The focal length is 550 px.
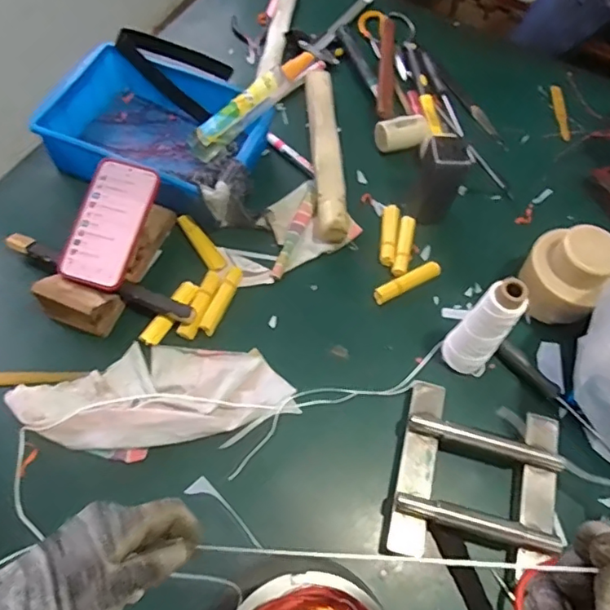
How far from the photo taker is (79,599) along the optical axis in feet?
1.027

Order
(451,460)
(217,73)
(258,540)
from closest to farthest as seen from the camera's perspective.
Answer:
(258,540)
(451,460)
(217,73)

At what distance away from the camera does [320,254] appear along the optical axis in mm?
767

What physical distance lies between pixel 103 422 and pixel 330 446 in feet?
0.852

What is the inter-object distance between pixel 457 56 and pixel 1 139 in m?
1.307

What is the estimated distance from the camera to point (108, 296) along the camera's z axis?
66.6 cm

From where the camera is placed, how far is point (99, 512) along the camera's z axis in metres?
0.346

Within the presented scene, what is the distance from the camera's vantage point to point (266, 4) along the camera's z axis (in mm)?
1012

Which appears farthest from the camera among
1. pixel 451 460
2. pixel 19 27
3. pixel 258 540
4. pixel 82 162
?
pixel 19 27

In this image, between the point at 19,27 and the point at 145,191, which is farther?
the point at 19,27

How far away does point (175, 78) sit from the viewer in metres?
0.851

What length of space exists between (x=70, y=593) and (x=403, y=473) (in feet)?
1.267

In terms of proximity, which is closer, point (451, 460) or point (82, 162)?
point (451, 460)

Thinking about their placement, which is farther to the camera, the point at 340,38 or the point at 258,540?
the point at 340,38

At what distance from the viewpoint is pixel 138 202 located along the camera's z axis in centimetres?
69.1

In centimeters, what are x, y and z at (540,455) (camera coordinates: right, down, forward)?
(26.6, 17.0, 61.9)

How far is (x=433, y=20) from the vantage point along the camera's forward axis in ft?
4.012

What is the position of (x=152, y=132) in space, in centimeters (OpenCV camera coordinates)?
(-23.5, -26.7, 84.7)

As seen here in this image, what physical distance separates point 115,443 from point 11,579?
302mm

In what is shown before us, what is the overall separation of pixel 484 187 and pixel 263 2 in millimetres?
547

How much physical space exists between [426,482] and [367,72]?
0.656 metres

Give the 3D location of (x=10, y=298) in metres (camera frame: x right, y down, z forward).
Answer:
(-0.379, -0.009, 0.704)

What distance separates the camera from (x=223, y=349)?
0.687m
